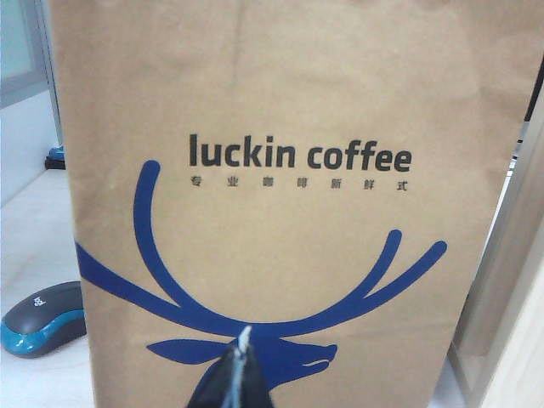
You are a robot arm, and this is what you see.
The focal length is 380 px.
Prompt: Does pixel (38, 94) lie farther from the camera than pixel (85, 365)? Return a boolean.
Response: True

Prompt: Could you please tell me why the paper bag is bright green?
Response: The paper bag is actually brown rather than green.

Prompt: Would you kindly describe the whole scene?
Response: A printed paper coffee bag stands upright on a pale surface and fills most of the view. A computer mouse lies to its left, and a dark pointed object, possibly part of the gripper, shows at the bottom edge. Pale panels can be seen on either side in the background.

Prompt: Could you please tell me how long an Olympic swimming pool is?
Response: 50 metres

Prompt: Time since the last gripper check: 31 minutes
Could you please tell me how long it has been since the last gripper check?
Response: 31 minutes

Prompt: Measure the straight-line distance from the mouse @ (42, 319) to pixel (85, 365).
Response: 53 millimetres.

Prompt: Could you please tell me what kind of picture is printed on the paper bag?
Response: The bag has a blue deer's head with large antlers printed on it.

